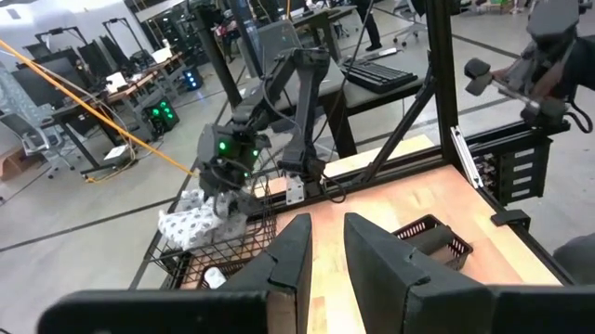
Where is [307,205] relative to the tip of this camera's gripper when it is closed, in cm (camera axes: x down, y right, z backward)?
(7.7, 0.9, -71.7)

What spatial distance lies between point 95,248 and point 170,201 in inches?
28.88

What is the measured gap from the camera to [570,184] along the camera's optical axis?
164.7 centimetres

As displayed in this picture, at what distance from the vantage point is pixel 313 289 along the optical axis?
1.962ft

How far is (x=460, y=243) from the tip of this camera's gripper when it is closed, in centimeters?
50.2

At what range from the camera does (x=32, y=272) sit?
2642 mm

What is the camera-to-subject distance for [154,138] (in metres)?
4.66

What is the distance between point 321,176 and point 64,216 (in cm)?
385.1

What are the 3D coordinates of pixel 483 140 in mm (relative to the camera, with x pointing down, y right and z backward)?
(-79, 483, -785)

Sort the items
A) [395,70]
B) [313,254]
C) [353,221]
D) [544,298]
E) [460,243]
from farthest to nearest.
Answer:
1. [395,70]
2. [313,254]
3. [460,243]
4. [353,221]
5. [544,298]

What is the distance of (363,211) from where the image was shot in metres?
0.74

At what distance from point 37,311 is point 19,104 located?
9.971ft

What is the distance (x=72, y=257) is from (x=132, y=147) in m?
2.09

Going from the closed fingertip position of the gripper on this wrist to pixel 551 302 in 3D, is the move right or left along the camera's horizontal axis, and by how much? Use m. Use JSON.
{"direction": "right", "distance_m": 0.019}

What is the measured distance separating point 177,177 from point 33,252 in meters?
1.50

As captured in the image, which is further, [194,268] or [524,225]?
[194,268]

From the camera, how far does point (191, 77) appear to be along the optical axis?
5.64 meters

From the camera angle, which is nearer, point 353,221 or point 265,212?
point 353,221

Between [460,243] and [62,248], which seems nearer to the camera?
[460,243]

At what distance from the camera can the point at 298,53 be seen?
27.40 inches

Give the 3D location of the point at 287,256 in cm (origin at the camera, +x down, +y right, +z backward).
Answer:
(2.0, -0.3, -7.1)

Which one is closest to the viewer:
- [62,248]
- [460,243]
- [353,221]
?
[353,221]

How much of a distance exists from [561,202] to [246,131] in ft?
5.87

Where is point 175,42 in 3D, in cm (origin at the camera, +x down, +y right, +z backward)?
(-236.1, -229.4, -549.7)

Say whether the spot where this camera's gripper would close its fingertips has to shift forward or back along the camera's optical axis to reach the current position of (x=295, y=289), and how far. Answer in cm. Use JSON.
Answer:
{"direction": "back", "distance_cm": 5.1}

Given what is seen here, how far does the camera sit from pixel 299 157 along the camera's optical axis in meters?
0.74

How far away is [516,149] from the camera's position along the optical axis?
0.75 metres
